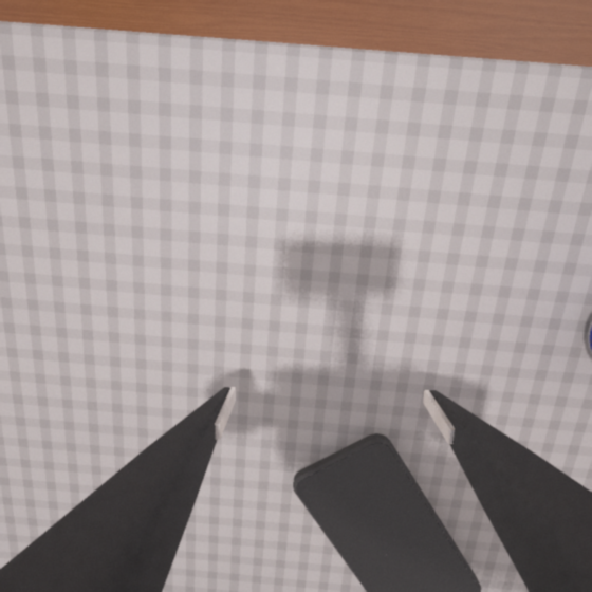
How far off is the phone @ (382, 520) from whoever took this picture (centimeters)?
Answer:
23
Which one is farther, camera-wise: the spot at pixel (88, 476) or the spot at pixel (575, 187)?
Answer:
spot at pixel (88, 476)
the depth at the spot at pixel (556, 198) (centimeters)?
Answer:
18
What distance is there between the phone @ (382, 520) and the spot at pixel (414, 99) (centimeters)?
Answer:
24
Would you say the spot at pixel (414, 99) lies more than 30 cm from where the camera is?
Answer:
No.
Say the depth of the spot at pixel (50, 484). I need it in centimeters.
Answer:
24
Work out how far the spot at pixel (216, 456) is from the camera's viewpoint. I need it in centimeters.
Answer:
23
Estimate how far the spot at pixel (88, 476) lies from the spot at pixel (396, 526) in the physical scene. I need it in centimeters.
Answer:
20
